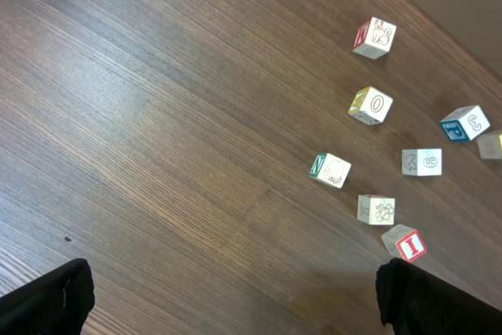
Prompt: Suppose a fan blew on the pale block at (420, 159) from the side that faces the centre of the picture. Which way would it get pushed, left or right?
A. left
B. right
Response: B

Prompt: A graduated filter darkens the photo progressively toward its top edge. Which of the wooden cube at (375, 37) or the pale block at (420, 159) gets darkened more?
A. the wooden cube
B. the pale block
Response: A

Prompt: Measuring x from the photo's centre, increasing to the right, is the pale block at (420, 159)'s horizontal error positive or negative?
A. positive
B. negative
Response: A

